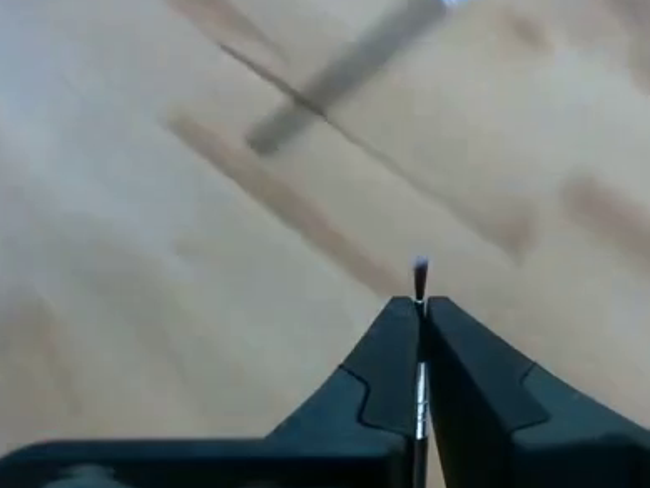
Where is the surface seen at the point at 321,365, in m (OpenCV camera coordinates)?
(-0.001, 0.045, 0.205)

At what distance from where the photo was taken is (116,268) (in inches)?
9.07

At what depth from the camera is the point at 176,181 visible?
23.4cm

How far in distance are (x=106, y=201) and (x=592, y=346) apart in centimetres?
20.2

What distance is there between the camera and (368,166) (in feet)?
0.716

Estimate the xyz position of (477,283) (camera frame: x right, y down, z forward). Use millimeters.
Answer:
(57, 15, 199)

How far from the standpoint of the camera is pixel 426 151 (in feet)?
0.704

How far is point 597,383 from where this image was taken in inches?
7.20

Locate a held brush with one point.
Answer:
[420,276]

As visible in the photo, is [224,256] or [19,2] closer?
[224,256]

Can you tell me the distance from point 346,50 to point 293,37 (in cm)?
2.5

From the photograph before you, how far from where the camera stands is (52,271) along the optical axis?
23.6 centimetres

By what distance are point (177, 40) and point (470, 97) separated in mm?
134

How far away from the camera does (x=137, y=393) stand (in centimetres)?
21.7

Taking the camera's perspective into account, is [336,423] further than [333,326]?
No

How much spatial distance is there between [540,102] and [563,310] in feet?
0.272

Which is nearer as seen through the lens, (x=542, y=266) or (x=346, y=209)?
(x=542, y=266)

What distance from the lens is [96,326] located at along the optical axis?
0.743 ft
